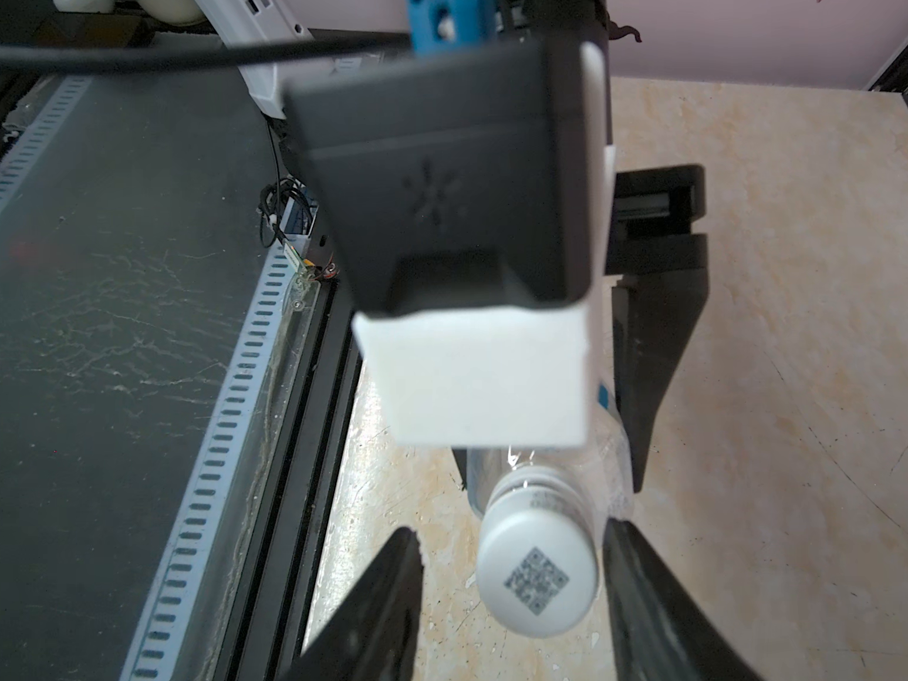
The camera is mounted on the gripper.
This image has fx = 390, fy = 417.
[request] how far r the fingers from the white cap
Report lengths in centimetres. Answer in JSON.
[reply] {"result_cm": 0.6}
